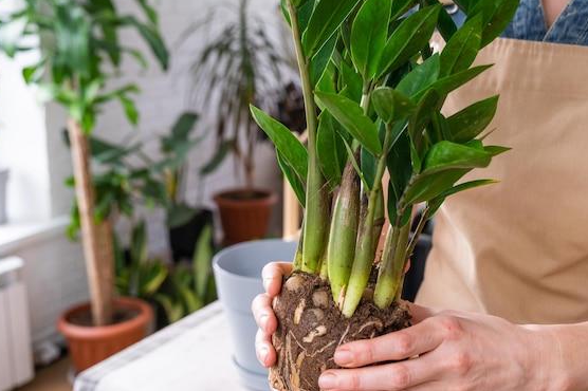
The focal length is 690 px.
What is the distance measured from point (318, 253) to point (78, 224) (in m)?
1.84

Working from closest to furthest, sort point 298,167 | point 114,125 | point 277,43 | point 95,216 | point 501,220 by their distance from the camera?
point 298,167, point 501,220, point 95,216, point 114,125, point 277,43

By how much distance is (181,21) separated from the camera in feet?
10.7

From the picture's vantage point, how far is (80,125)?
2160 mm

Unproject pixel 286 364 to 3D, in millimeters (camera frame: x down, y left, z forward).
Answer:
(185, 9, 757)

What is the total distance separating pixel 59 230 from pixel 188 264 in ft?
2.24

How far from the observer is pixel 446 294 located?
1076mm

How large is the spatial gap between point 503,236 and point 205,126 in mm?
2736

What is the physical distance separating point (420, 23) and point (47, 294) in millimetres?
2366

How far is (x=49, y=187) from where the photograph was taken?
100 inches

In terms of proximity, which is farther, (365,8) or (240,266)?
(240,266)

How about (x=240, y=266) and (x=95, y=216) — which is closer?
(x=240, y=266)

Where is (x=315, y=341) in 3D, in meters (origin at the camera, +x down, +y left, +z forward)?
(0.15, -0.02, 0.72)

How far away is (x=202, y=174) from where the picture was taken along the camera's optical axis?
9.41 ft

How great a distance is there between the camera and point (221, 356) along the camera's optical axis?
1.06 meters

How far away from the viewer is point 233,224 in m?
3.40

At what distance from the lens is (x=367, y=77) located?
65cm

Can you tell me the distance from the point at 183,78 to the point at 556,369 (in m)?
2.83

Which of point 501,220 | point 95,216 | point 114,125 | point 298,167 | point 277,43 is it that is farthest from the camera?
point 277,43

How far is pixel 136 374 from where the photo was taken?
3.27 ft

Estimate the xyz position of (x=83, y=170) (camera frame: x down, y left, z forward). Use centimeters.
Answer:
(-8, 68, 223)

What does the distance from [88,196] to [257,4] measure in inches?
80.6

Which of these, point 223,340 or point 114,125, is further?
point 114,125
